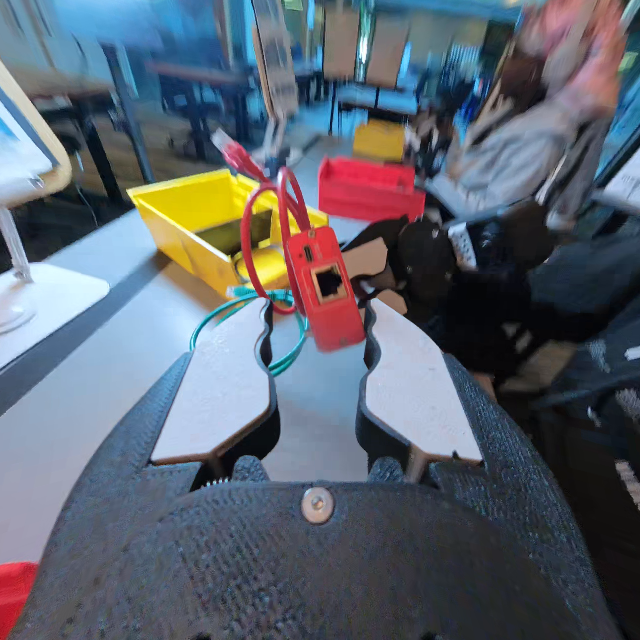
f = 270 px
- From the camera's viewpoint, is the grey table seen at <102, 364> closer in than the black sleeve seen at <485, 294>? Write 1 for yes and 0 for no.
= 1
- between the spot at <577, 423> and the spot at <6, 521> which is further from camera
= spot at <577, 423>
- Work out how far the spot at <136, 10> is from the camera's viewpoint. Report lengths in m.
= 0.509
